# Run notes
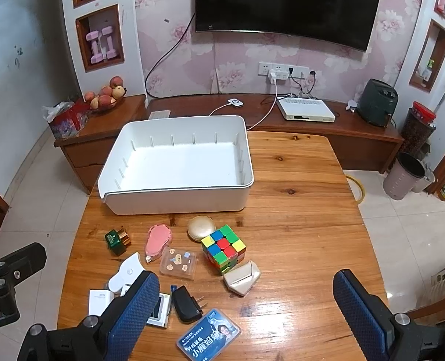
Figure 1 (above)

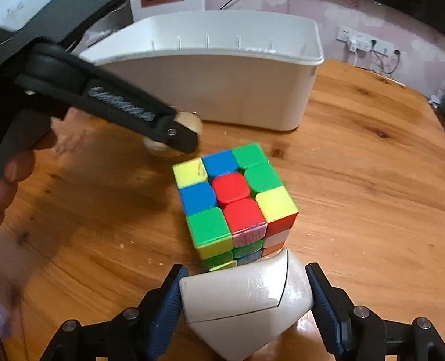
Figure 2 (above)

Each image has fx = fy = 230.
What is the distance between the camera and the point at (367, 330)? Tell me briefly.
I'd estimate 2.1 inches.

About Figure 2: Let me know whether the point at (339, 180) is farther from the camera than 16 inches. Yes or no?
no

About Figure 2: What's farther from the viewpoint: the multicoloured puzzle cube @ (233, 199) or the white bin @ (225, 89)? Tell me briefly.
It's the white bin.

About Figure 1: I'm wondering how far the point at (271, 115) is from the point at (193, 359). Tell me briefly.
I'd say 48.1 inches.

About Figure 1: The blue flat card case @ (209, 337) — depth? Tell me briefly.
Approximately 10.6 inches.

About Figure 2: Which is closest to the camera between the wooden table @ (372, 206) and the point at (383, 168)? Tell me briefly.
Looks like the wooden table @ (372, 206).

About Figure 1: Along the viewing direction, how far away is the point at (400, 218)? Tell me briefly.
Depth: 45.9 inches.

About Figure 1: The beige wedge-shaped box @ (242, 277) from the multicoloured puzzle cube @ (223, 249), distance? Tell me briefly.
Straight line: 2.2 inches.

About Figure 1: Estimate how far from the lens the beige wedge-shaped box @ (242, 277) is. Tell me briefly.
Estimated at 13.5 inches.

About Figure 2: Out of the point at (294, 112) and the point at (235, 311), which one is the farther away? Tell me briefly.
the point at (294, 112)

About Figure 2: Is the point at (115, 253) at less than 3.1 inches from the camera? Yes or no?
no

